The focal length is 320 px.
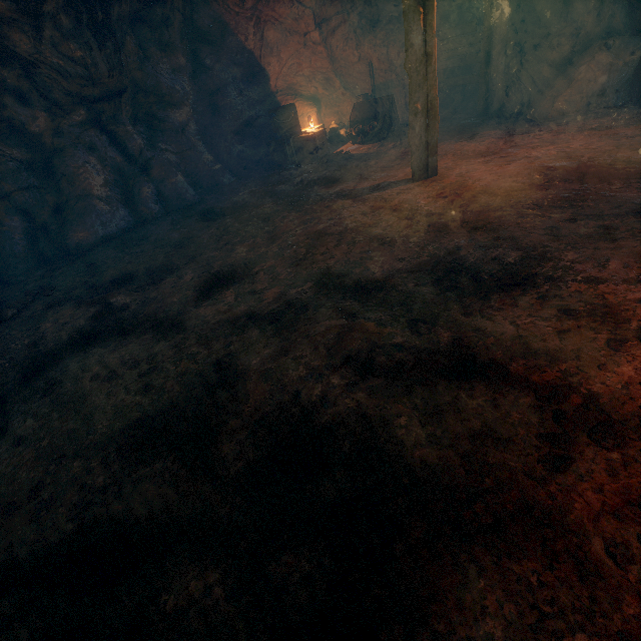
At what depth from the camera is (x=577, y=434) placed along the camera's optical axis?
2227 mm

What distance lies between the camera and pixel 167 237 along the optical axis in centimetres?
807

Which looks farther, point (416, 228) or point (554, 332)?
point (416, 228)

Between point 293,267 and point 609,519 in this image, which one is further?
point 293,267

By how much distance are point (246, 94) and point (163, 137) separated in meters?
4.38

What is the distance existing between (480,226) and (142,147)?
32.6 feet

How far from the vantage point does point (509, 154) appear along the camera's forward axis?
23.0 ft

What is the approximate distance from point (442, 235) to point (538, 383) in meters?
2.86

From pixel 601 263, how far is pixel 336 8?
46.8 ft

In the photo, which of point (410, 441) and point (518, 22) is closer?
point (410, 441)

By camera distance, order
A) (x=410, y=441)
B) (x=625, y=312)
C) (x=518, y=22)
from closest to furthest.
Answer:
(x=410, y=441) → (x=625, y=312) → (x=518, y=22)

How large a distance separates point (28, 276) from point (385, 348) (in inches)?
367

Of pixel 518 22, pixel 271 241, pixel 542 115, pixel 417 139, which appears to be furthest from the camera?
pixel 518 22

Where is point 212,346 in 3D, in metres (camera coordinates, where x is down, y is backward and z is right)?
(0.31, -3.94, -1.32)

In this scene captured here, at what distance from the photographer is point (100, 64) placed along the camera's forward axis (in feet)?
25.0

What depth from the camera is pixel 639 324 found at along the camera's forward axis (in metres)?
2.74

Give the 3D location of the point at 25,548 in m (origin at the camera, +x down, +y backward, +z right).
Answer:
(1.76, -2.47, -2.27)

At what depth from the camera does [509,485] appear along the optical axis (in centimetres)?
208

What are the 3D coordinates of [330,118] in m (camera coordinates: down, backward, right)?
(-8.91, -14.15, 0.42)

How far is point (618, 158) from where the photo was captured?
5496 millimetres

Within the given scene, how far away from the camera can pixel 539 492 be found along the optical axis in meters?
2.01

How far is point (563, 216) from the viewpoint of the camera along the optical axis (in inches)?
170

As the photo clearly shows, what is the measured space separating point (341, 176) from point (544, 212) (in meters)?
5.71
